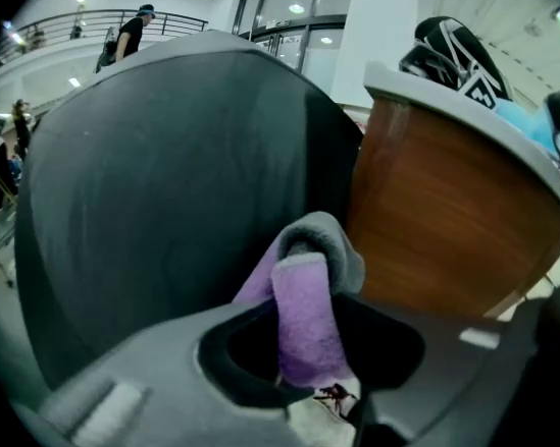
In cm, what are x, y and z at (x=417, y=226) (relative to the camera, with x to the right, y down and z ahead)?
(18.0, 0.5, 15.5)

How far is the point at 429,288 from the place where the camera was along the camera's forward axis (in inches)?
6.74

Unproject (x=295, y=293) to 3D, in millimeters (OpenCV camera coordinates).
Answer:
(7, 37, 77)

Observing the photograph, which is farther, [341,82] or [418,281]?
[341,82]

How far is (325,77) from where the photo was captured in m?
2.226

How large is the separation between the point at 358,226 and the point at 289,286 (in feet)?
0.563

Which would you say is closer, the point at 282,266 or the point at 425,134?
the point at 282,266

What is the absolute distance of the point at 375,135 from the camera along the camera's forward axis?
14.5cm

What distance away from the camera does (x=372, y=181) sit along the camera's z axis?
0.558 feet

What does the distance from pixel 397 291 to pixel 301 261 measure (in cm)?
25.3

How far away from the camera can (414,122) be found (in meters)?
0.110

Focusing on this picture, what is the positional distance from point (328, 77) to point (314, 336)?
12.152ft

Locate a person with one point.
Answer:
(135,31)

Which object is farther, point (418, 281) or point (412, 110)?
point (418, 281)

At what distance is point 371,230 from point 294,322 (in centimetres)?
17.9

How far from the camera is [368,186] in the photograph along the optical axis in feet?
0.578

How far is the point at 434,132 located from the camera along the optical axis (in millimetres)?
101

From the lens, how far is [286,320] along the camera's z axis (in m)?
0.078
